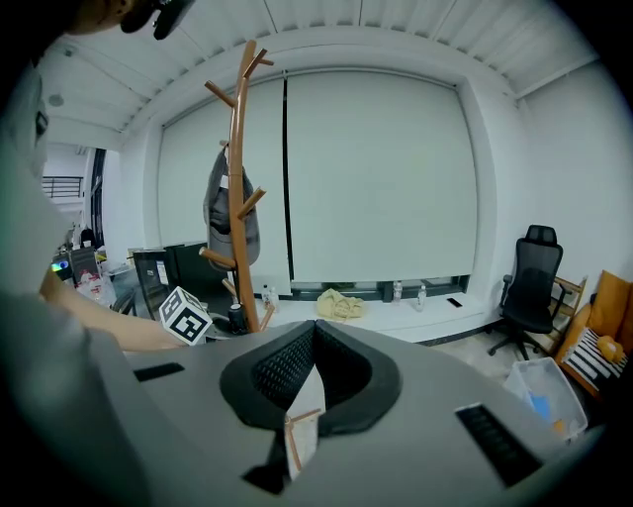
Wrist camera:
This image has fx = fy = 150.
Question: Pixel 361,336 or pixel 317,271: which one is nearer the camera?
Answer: Pixel 361,336.

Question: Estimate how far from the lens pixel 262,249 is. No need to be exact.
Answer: 1153mm.

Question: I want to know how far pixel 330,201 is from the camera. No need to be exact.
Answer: 1041mm.

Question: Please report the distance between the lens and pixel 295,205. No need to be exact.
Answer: 1074mm.

